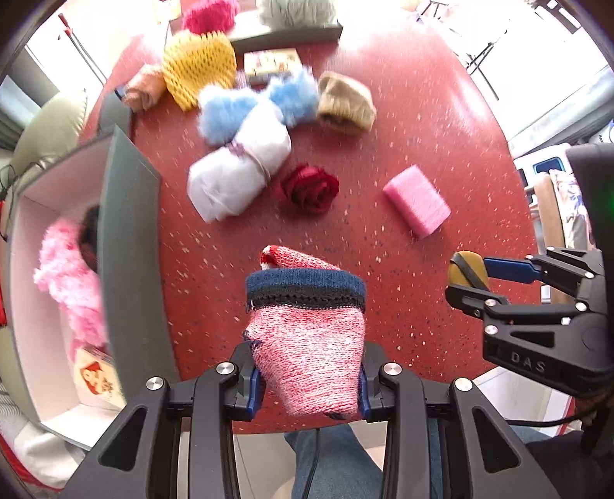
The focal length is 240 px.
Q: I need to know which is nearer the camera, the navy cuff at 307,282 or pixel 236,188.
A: Of the navy cuff at 307,282 and pixel 236,188, nearest the camera position is the navy cuff at 307,282.
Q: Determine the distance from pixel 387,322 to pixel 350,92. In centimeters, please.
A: Taking depth into account, pixel 387,322 and pixel 350,92 are 24.4 cm apart.
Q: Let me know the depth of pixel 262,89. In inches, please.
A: The camera sees pixel 262,89 at a depth of 10.2 in.
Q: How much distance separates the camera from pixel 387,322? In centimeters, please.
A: Pixel 387,322 lies at roughly 22.8 cm from the camera.
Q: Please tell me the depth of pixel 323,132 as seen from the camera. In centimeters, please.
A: Pixel 323,132 sits 25.5 cm from the camera.
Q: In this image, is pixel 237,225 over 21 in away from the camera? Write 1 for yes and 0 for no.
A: 0
